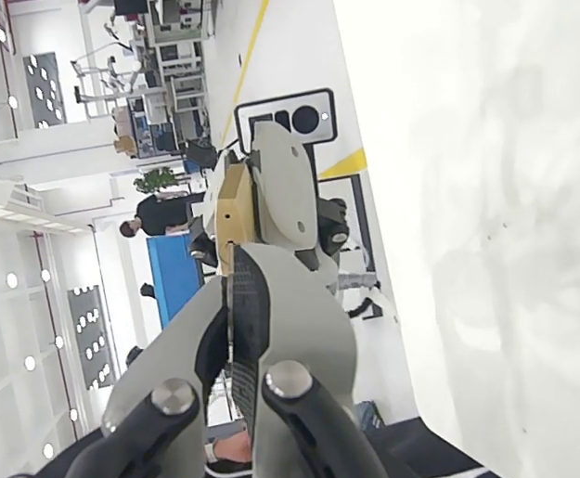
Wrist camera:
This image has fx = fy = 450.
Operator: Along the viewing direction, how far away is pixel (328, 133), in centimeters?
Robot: 30.5
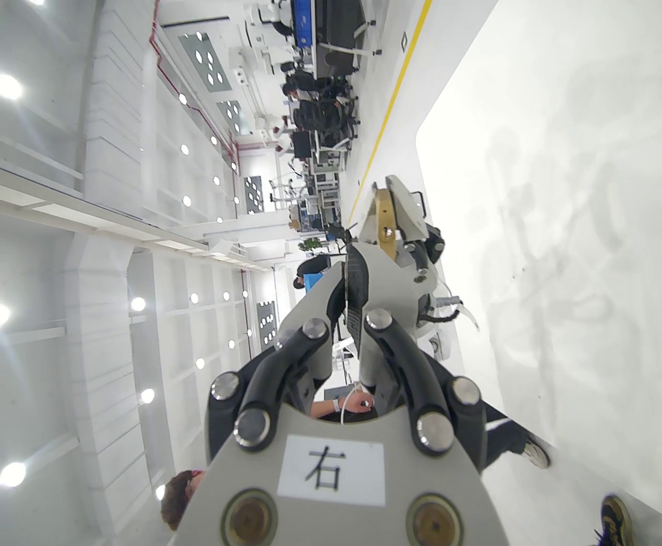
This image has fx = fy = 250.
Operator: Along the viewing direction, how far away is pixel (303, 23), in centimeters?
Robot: 218.4
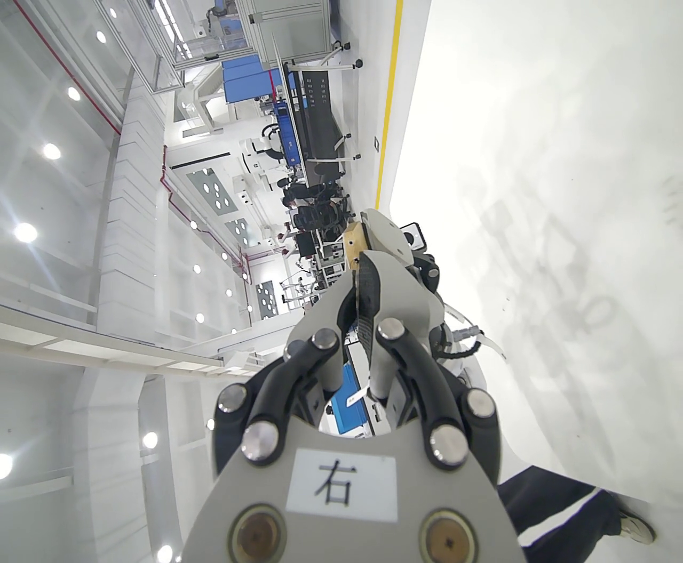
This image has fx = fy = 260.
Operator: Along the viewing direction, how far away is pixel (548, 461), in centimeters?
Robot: 36.5
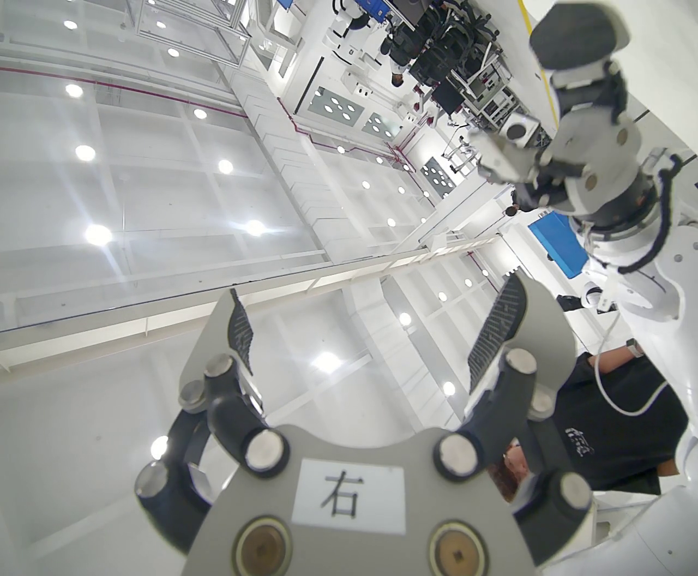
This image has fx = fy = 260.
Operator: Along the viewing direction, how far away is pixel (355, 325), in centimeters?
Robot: 406.3
